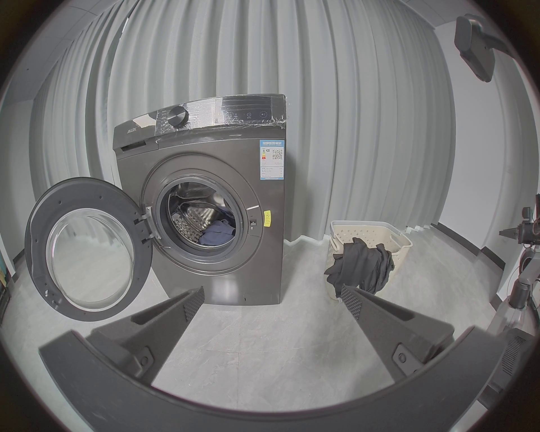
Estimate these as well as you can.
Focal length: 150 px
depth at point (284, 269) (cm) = 91
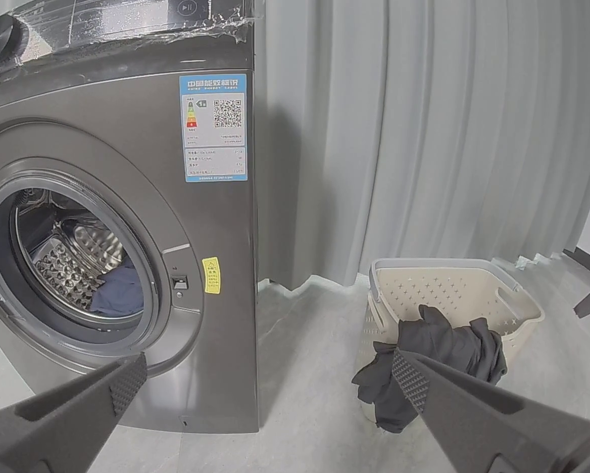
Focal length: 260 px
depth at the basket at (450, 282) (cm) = 67
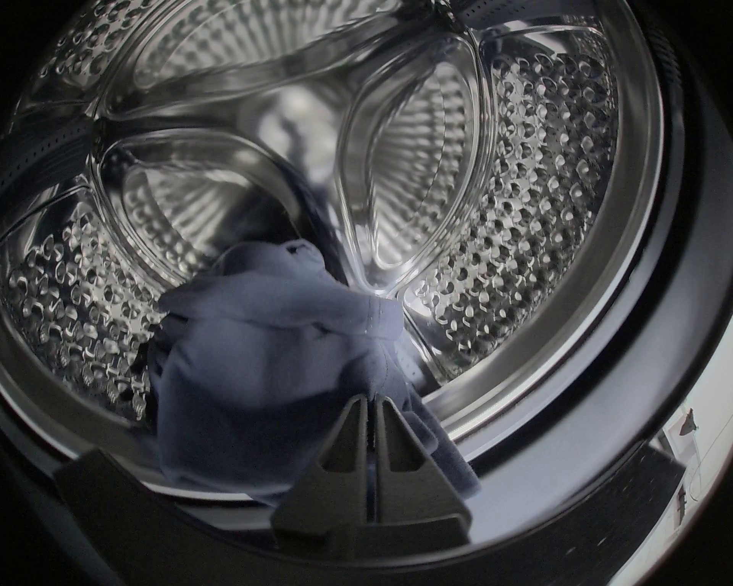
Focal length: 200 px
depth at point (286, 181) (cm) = 18
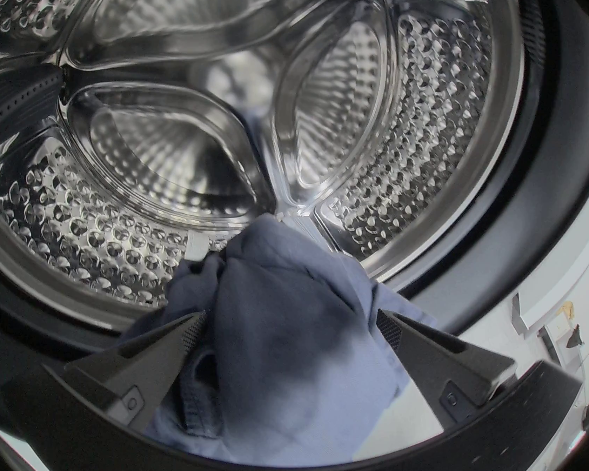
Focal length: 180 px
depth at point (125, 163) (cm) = 17
